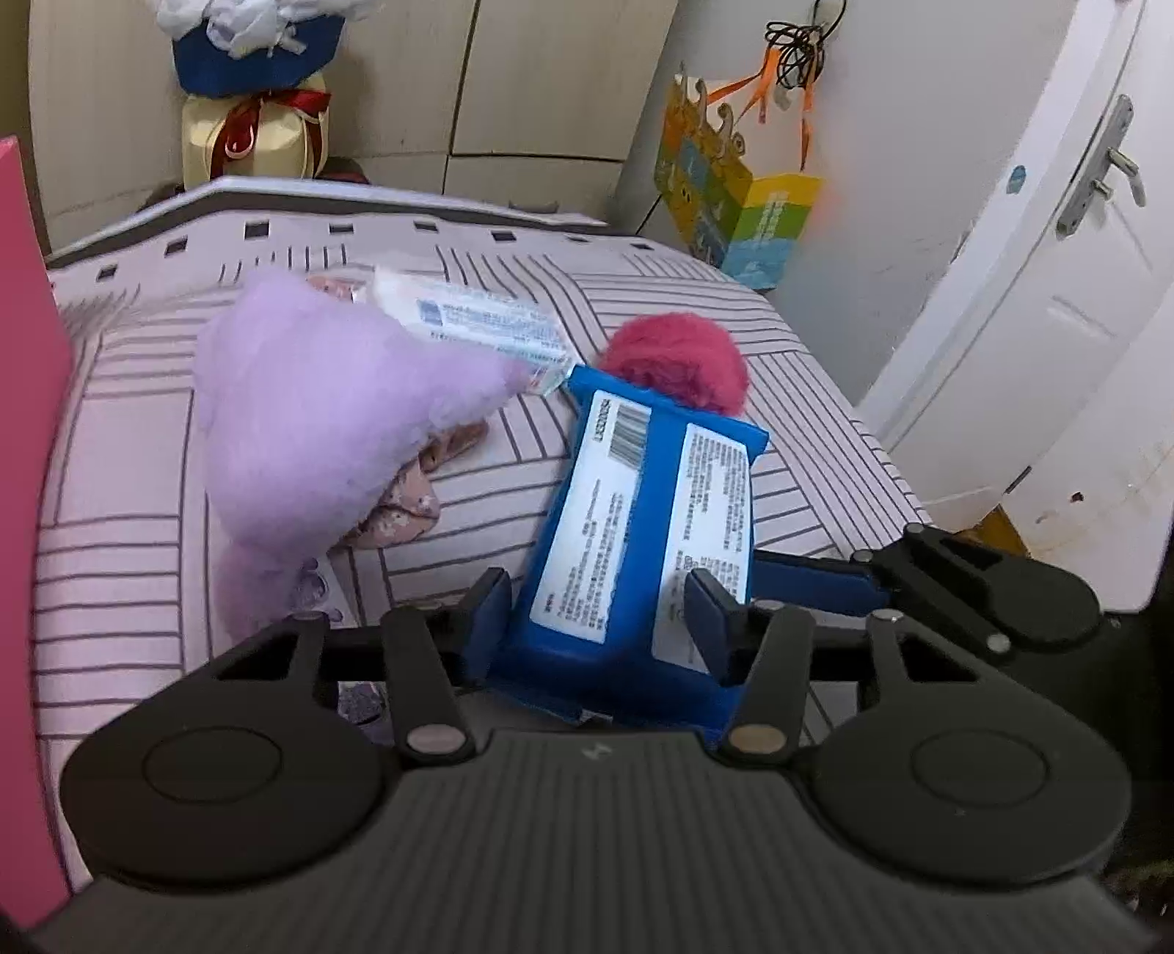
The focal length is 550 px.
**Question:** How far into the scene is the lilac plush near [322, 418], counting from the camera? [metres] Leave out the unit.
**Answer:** 0.122

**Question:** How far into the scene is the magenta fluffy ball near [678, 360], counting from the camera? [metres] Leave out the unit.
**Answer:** 0.210

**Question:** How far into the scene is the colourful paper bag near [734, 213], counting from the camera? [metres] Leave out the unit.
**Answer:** 0.575

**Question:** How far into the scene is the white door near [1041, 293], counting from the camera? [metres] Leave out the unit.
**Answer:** 0.530

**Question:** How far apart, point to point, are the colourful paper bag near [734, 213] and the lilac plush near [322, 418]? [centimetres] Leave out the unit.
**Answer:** 57.3

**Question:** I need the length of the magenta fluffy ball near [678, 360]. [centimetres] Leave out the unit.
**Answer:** 6.0

